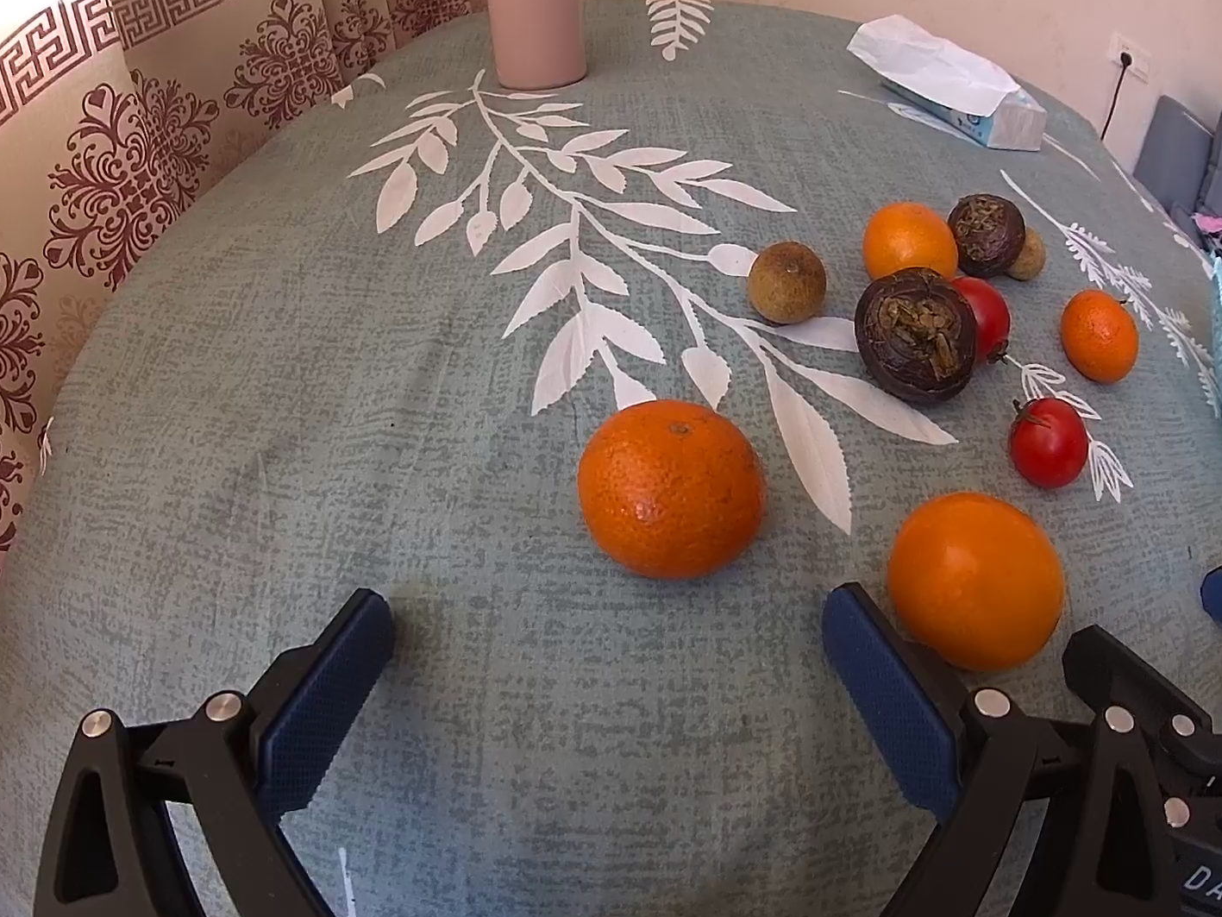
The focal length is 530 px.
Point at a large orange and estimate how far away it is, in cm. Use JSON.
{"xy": [671, 485], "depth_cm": 9.7}
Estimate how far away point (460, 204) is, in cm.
20.9
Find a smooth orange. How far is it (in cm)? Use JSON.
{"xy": [905, 236], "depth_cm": 15.2}
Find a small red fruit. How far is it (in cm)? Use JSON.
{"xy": [1049, 442], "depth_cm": 11.5}
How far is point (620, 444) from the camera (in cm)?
10.3
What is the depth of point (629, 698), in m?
0.100
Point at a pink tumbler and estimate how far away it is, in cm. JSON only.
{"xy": [547, 29], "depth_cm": 27.0}
